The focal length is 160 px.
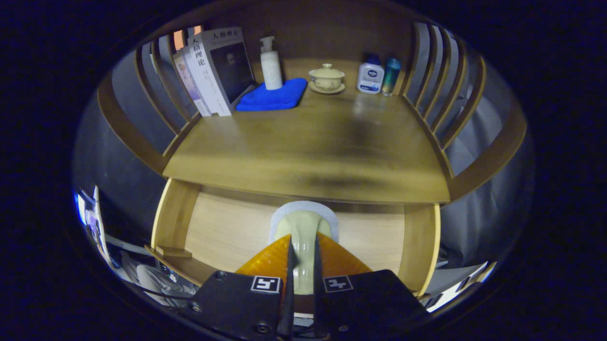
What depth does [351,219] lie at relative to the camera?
27.8 centimetres

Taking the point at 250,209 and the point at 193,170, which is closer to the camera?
the point at 193,170

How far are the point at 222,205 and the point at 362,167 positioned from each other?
299 millimetres

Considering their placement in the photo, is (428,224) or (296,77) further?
(296,77)

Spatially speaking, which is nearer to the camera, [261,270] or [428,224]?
[261,270]

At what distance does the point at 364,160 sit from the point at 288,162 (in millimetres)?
108

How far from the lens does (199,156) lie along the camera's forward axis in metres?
0.24

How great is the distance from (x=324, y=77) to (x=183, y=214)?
0.47 meters

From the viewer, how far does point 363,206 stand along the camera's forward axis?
0.29 meters

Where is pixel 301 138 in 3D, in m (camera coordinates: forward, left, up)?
(0.243, 0.003, 0.059)

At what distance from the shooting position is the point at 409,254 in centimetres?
19.4

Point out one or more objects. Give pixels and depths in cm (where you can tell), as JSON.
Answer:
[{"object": "back stand books", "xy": [212, 70]}, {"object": "soft blue cloth", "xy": [274, 98], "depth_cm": 28.7}, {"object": "pump bottle", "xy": [271, 63], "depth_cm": 27.4}, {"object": "lidded cup", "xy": [326, 78], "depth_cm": 27.2}, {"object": "open drawer", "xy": [224, 229], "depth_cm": 27.5}, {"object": "pale green brush", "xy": [303, 227]}]

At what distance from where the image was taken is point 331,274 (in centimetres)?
6.9

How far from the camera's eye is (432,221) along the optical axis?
0.17 metres

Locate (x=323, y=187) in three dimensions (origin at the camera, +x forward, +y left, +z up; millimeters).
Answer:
(191, -25, -24)

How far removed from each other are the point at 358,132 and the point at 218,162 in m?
0.24

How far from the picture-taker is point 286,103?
0.940 ft

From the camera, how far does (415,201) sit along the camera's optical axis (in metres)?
0.17
